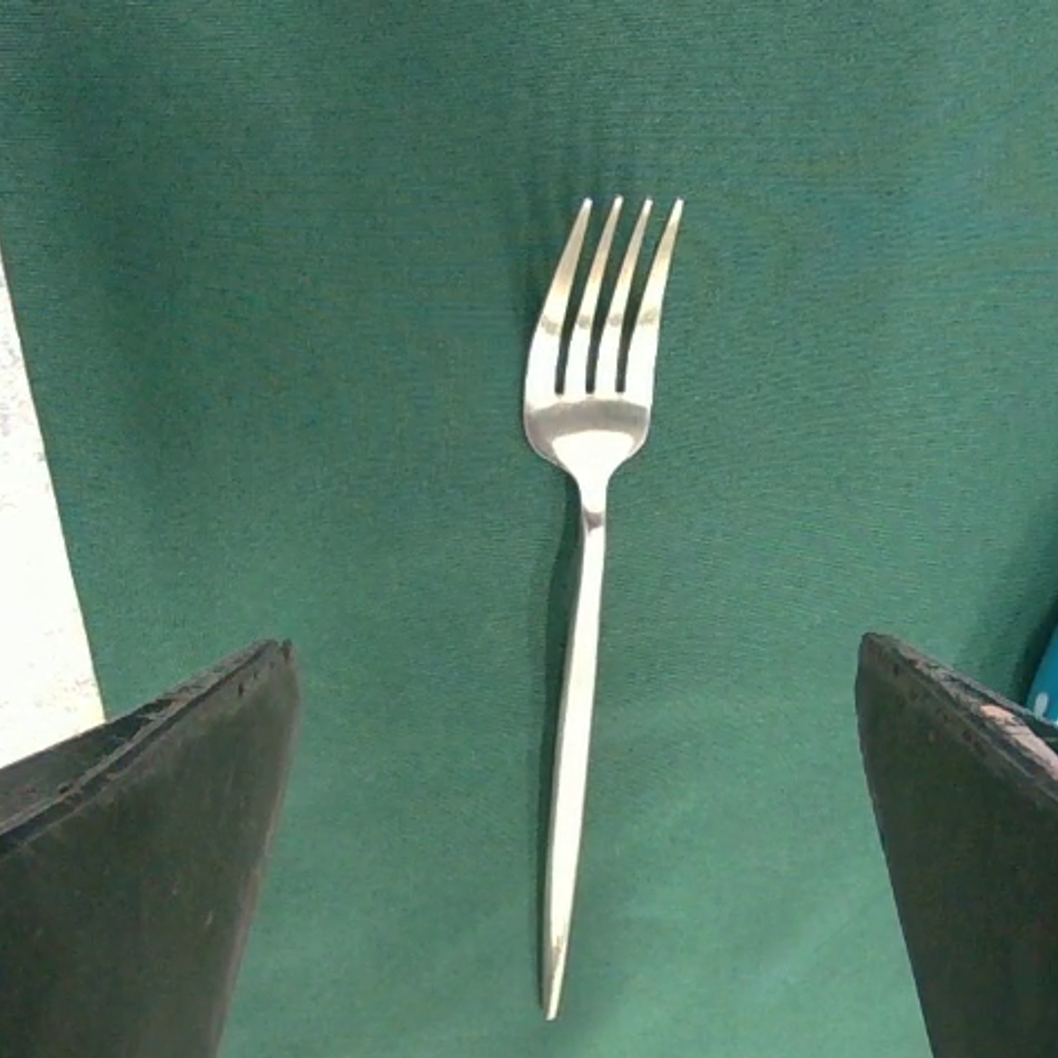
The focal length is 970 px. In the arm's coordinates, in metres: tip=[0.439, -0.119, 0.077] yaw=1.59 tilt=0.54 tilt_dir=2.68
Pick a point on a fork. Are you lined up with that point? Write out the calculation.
Fork: at (586, 406)
Spot straight below the gripper: (498, 514)
Error right in the picture ≈ 0.018 m
Error up in the picture ≈ 0.023 m
Picture right, in the arm's axes = (cos(yaw), sin(yaw)) = (cos(1.59), sin(1.59)) = (-0.019, 1.000)
Picture up, in the arm's axes = (-sin(yaw), cos(yaw)) = (-1.000, -0.019)
Move = error right · picture right + error up · picture up = 0.018 · (-0.019, 1.000) + 0.023 · (-1.000, -0.019) = (-0.023, 0.018) m
Goal = tip + move = (0.439, -0.119) + (-0.023, 0.018) = (0.416, -0.101) m
Length of the move = √((-0.023)² + 0.018²) = 0.029 m
Lined up (within 0.02 m)? 0.029 ≥ 0.02, so no
